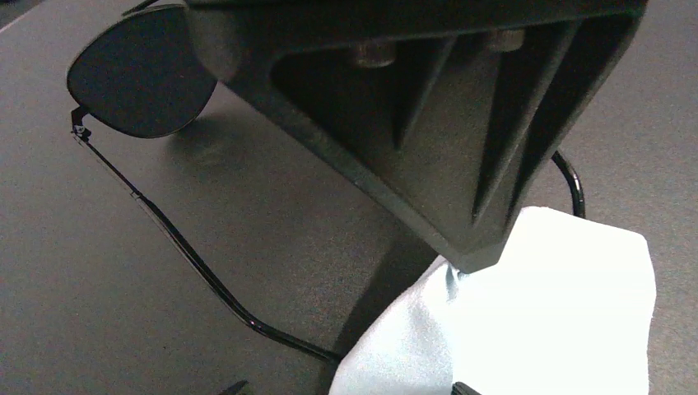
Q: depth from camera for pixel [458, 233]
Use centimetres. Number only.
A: 8.7
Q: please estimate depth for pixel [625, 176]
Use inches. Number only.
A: 5.4
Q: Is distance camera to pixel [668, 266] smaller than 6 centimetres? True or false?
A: false
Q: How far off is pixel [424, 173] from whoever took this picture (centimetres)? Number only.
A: 7.0
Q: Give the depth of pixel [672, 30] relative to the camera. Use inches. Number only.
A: 6.1
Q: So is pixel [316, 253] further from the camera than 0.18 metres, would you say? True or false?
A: false
